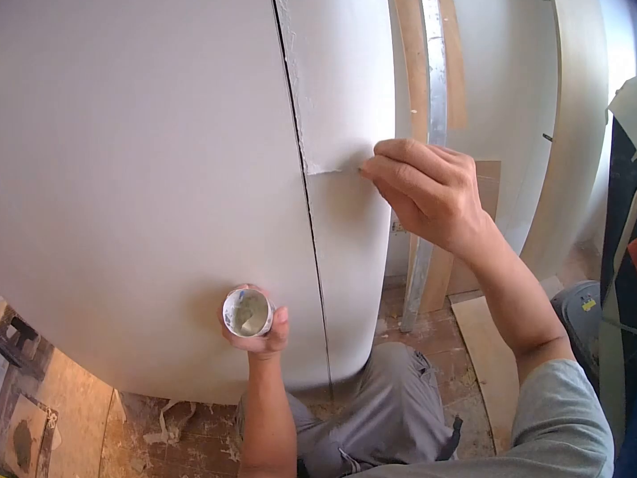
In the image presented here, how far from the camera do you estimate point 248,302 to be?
37.1 centimetres

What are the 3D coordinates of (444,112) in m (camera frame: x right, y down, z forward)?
(0.351, -0.347, 0.639)

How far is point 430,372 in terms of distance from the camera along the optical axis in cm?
60.3

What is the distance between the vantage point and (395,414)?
20.16 inches

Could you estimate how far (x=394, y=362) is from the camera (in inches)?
24.43

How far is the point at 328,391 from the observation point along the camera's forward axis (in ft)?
2.31

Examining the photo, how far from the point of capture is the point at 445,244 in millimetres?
250

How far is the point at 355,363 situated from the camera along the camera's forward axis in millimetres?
642

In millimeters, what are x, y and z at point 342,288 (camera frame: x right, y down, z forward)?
(37, 74, 409)

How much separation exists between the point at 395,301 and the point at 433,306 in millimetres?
184

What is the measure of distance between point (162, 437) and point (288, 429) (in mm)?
831

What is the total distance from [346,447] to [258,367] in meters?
0.34

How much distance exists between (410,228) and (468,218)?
0.206 feet

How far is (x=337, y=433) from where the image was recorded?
523 mm

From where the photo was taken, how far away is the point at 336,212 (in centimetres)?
31.2

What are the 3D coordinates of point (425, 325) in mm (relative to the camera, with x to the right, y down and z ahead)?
(467, 363, 1081)
